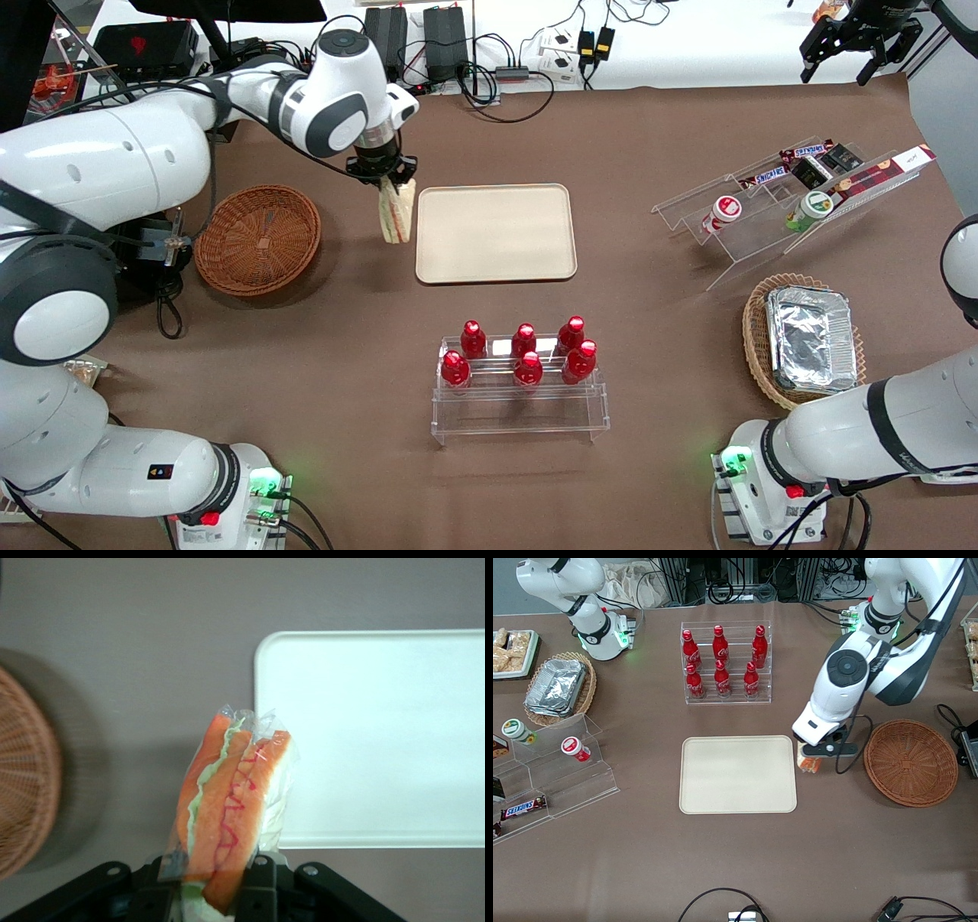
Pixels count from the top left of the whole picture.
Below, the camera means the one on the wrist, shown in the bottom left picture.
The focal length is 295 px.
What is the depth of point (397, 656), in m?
0.34
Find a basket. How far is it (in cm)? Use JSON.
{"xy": [22, 785], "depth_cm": 36.1}
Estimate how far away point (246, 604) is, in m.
0.34
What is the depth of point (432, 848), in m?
0.38
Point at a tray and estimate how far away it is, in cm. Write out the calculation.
Location: (380, 735)
Opposite edges: (369, 631), (370, 847)
Size in the image = √((370 - 369)² + (847 - 631)²) = 216 px
Actual size ≈ 27.0 cm
Distance = focal length × actual size / size in the image = 295 × 27.0 / 216 = 36.9 cm
